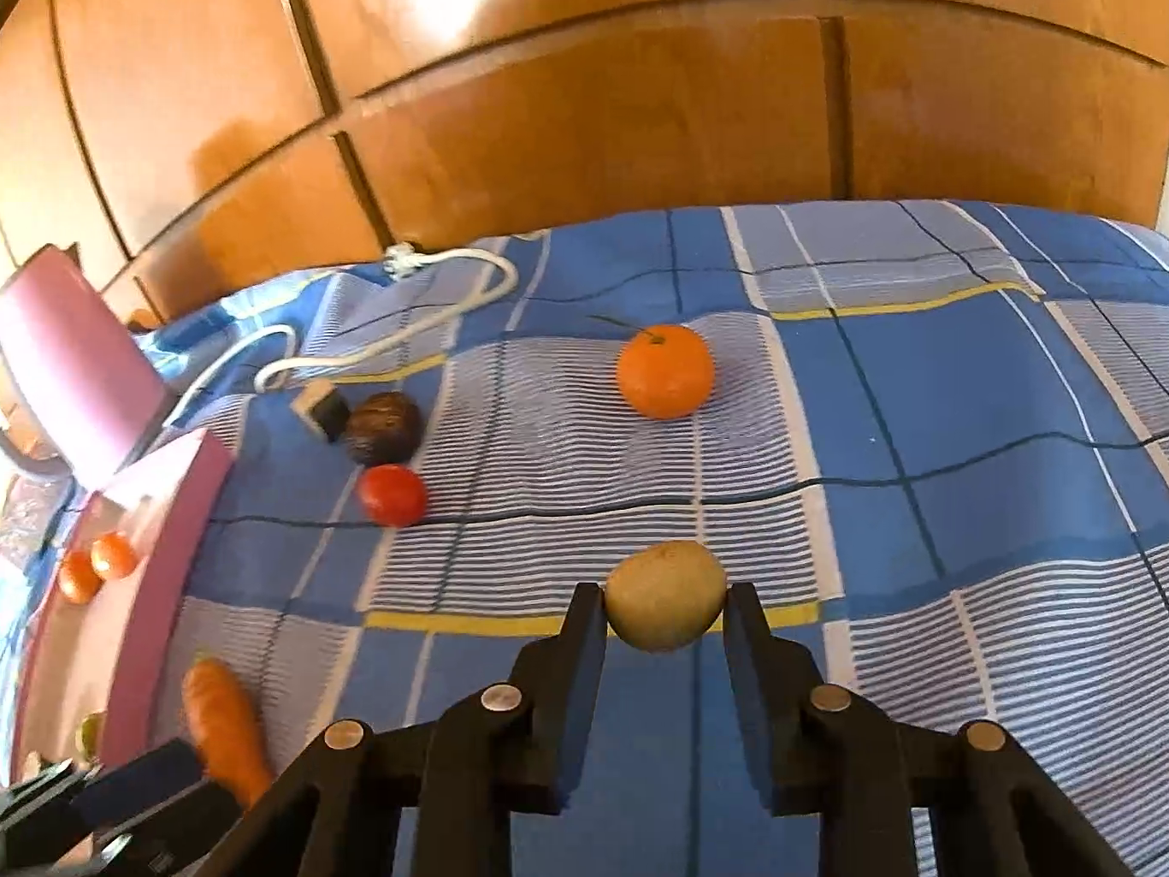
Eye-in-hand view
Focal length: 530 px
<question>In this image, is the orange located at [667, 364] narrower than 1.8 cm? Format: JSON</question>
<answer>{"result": false}</answer>
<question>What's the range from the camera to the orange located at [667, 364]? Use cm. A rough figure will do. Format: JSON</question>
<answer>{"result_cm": 20}</answer>
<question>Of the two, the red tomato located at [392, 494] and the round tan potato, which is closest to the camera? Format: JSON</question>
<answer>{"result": "round tan potato"}</answer>
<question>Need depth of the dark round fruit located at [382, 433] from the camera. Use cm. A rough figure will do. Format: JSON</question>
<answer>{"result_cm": 22}</answer>
